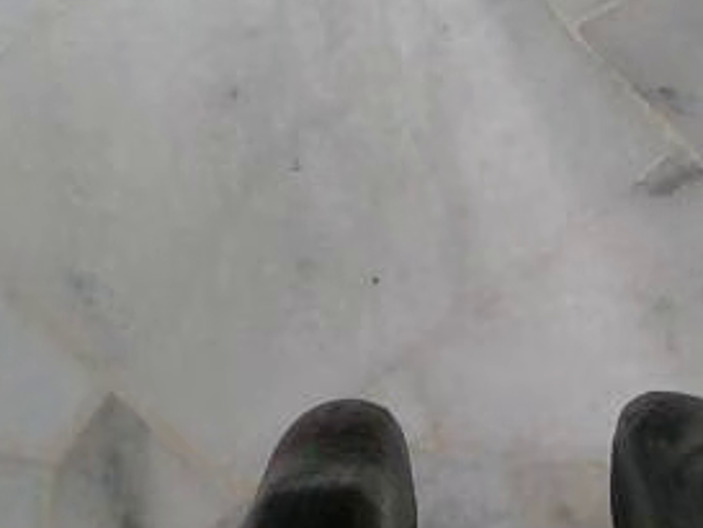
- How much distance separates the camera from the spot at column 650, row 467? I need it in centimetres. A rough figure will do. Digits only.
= 9
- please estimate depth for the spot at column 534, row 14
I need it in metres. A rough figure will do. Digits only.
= 0.73
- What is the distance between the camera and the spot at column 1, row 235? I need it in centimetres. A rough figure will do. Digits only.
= 68
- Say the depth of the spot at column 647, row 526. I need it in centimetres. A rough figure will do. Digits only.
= 9
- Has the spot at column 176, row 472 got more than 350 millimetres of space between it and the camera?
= Yes
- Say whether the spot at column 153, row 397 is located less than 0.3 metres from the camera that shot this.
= No
